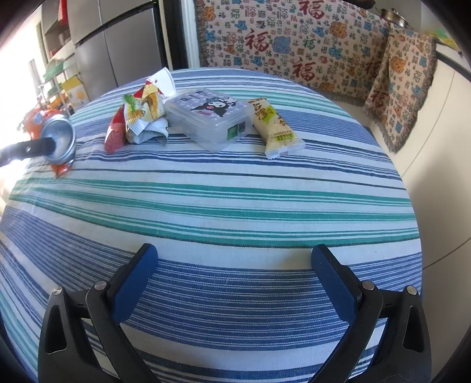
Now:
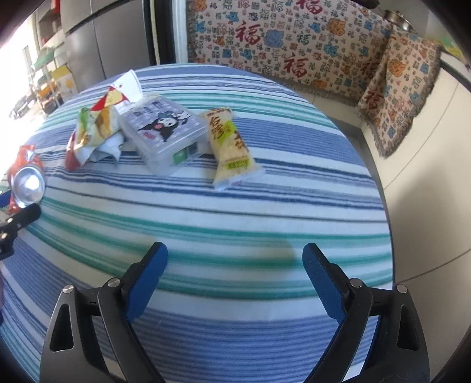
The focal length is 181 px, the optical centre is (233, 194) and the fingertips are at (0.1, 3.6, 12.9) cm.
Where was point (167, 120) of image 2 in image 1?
[217, 103]
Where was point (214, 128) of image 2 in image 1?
[257, 111]
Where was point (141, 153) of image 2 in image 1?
[191, 133]
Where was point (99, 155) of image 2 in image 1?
[143, 137]
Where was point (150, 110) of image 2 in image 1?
[197, 97]
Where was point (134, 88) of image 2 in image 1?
[168, 84]
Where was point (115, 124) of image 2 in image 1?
[161, 108]
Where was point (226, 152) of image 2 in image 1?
[273, 128]
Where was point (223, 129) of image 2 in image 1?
[266, 112]
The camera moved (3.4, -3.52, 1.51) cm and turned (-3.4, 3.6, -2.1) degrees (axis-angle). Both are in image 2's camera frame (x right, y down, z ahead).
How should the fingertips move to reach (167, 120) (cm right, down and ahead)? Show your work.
In image 1: (217, 103)
Lens distortion: too large to triangulate
Depth ≈ 13.7 cm
Right of the camera ≈ -5.6 cm
Down from the camera ≈ -6.3 cm
From the fingertips = (right, down, depth) - fingertips = (-5.6, -6.3, 13.7) - (0.1, 3.6, 12.9) = (-5.7, -9.9, 0.8) cm
Would the fingertips close on that exact spot? no
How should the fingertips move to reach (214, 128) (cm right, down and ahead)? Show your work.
In image 1: (257, 111)
Lens distortion: too large to triangulate
Depth ≈ 14.9 cm
Right of the camera ≈ -1.7 cm
Down from the camera ≈ -5.8 cm
From the fingertips = (right, down, depth) - fingertips = (-1.7, -5.8, 14.9) - (0.1, 3.6, 12.9) = (-1.8, -9.4, 2.0) cm
Would the fingertips close on that exact spot? no
